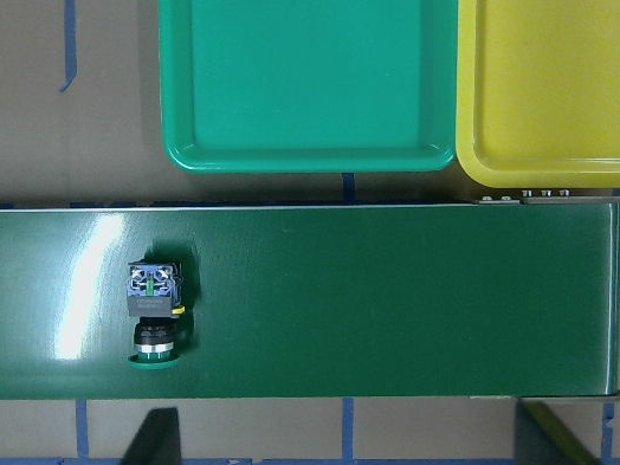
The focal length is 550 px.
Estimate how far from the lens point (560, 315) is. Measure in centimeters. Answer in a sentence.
The range from the camera to point (560, 315) is 42.7 centimeters.
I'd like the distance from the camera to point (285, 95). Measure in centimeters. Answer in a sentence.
Point (285, 95) has a depth from the camera of 47.7 centimeters.
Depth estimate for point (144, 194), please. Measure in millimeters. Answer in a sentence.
Point (144, 194) has a depth from the camera of 489 millimeters.
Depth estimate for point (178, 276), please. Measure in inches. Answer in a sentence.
In this image, the depth of point (178, 276) is roughly 16.7 inches.
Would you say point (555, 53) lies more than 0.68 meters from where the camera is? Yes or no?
no
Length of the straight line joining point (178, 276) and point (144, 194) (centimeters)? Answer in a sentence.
The distance from point (178, 276) to point (144, 194) is 10.5 centimeters.
